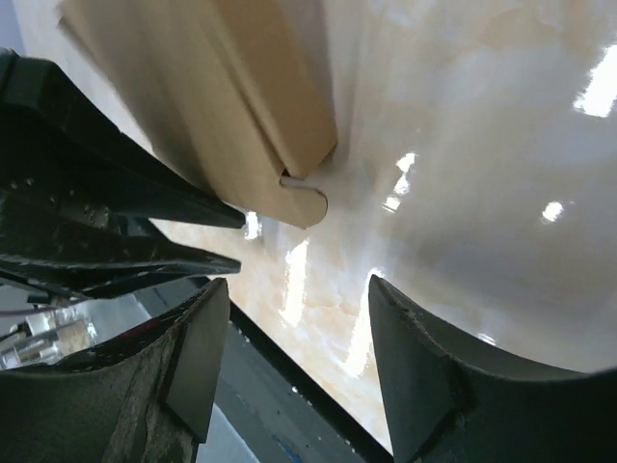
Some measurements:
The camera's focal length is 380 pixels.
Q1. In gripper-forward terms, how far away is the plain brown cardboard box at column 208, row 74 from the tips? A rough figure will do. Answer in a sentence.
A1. The axial distance from the jaws to the plain brown cardboard box at column 208, row 74 is 5 cm.

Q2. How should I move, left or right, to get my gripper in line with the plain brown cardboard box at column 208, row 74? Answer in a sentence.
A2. For alignment with the plain brown cardboard box at column 208, row 74, the direction of travel is left.

